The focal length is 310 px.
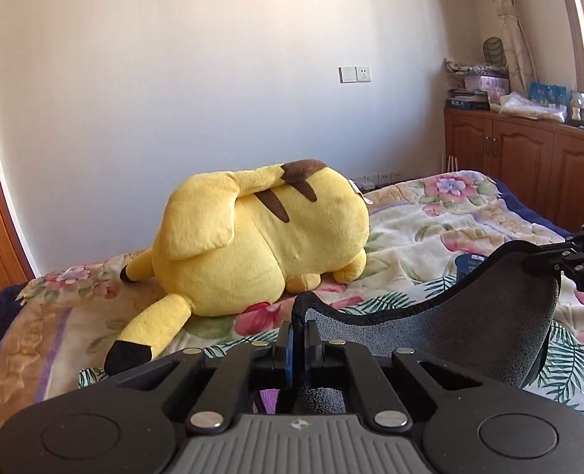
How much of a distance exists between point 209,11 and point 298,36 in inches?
17.45

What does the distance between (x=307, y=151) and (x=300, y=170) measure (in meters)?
1.038

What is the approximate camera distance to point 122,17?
3.292 ft

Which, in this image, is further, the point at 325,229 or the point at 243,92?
the point at 243,92

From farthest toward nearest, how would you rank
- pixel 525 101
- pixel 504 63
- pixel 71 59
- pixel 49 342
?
1. pixel 504 63
2. pixel 525 101
3. pixel 71 59
4. pixel 49 342

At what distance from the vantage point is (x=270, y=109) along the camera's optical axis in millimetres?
1380

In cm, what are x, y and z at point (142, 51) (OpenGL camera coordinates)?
(-67.5, 84.6, -110.8)

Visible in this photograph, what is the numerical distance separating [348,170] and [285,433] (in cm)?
160.9

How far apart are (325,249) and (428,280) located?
197 millimetres

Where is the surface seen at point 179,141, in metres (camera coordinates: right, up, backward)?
(-0.514, 0.444, -1.324)

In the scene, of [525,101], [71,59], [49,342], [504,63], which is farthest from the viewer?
[504,63]

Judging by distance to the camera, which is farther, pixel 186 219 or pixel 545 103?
pixel 545 103

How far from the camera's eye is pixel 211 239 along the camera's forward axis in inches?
16.97

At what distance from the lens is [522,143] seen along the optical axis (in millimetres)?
1111

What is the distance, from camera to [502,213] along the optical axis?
0.713 meters

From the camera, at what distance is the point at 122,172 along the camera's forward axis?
1.297 m

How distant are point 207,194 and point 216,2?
1.233m

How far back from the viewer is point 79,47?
991 mm

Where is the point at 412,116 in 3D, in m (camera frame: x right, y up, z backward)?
(0.664, 0.679, -1.560)

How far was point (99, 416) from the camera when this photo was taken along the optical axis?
0.052m

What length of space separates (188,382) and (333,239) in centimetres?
45.0

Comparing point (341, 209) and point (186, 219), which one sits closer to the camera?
point (186, 219)

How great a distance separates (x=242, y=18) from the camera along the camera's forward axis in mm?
1171
